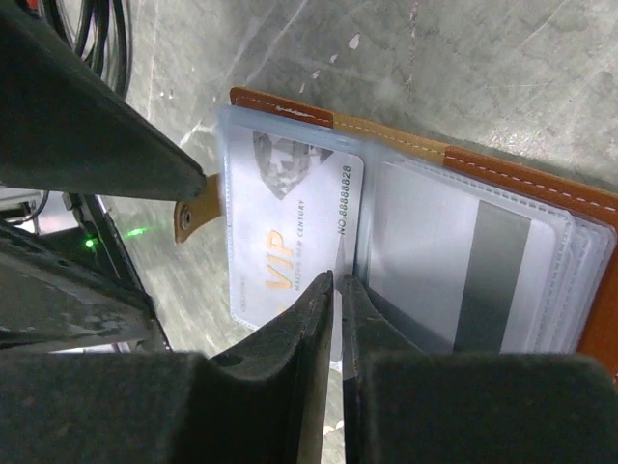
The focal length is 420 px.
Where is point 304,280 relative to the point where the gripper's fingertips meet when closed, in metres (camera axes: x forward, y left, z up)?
(0.012, 0.012, -0.001)

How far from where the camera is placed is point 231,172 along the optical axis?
165mm

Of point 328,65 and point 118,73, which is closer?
point 328,65

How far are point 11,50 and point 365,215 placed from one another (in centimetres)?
12.4

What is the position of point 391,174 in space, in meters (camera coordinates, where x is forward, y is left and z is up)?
(0.114, -0.023, 0.016)

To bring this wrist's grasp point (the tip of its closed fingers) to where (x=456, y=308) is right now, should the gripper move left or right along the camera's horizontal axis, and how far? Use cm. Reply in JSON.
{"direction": "right", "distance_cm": 2.7}

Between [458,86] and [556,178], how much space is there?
0.113 feet

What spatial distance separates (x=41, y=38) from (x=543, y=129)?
0.156 meters

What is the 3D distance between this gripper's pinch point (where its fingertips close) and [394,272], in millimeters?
33

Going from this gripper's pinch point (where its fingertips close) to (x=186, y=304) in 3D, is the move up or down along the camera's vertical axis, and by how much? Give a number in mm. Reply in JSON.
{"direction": "down", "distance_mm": 35}

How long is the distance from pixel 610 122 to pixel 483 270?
0.040 metres

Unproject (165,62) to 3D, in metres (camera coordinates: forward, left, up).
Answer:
(0.234, 0.077, 0.091)

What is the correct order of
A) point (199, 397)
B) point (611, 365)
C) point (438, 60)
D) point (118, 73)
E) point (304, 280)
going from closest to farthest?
point (199, 397) → point (611, 365) → point (438, 60) → point (304, 280) → point (118, 73)

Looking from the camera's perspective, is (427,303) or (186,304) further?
(186,304)

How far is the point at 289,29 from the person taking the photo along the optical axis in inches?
5.84

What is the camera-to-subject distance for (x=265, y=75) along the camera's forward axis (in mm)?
166

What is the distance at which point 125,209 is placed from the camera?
373 mm

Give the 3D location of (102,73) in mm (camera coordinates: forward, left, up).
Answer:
(305, 142, 110)

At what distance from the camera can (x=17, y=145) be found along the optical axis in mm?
159

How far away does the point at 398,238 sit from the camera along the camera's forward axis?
4.57 inches

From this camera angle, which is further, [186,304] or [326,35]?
[186,304]

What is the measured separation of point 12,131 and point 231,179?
0.075 m

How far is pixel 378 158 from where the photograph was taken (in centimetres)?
12.1

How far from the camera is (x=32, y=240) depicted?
0.327 ft

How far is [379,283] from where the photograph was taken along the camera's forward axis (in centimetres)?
12.7

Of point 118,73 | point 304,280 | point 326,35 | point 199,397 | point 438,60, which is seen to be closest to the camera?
point 199,397
